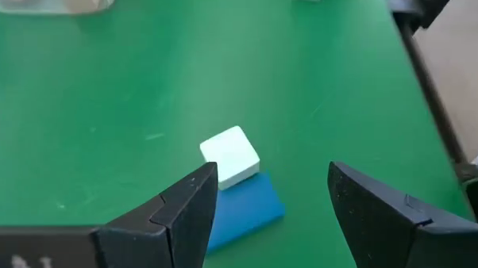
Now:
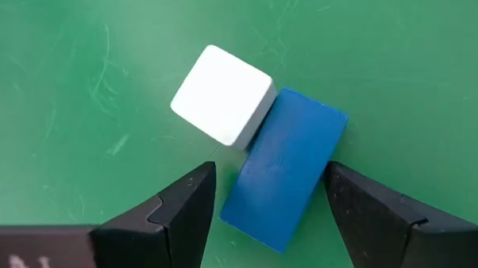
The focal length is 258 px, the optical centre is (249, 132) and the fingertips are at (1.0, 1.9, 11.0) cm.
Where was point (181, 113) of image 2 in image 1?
[203, 152]
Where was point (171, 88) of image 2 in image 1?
[204, 136]
